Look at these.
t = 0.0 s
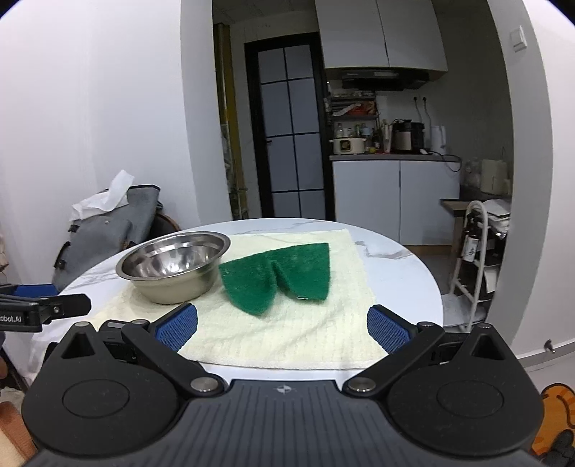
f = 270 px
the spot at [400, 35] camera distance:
138.0 cm
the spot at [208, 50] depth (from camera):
76.2 cm
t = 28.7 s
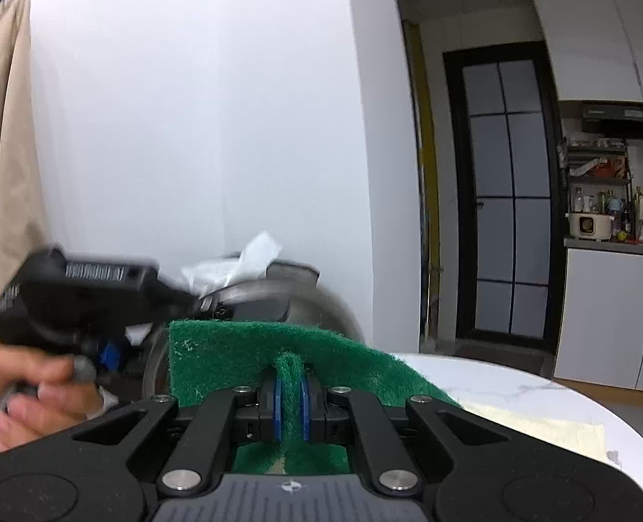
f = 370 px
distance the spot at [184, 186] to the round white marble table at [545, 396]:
86.7 cm
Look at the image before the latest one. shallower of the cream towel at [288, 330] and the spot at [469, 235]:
The cream towel at [288, 330]
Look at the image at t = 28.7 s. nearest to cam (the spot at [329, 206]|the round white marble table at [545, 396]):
The round white marble table at [545, 396]
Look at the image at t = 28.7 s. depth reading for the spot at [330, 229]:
75.9 cm
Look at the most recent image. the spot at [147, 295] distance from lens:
15.6 cm
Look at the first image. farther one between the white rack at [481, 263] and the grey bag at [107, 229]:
The white rack
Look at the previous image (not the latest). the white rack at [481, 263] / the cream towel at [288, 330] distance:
103.8 cm
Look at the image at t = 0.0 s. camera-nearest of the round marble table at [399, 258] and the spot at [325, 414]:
The spot at [325, 414]
